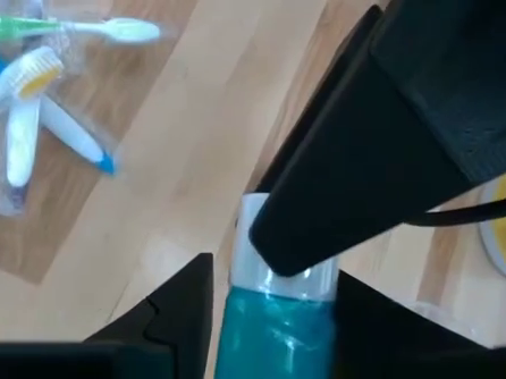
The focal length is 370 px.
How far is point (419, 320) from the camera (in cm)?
6.7
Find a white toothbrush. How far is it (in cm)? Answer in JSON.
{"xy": [34, 69], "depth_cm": 18.1}
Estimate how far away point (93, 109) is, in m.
0.225
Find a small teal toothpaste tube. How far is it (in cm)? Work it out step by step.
Pixel: (279, 328)
Edge pixels: (227, 299), (331, 314)
Apparent size = sqrt((331 - 227)^2 + (314 - 299)^2) = 105 px
Physical size: about 2.2 cm
Depth = focal length * physical size / apparent size = 370 * 2.2 / 105 = 7.8 cm
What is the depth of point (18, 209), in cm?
18.3
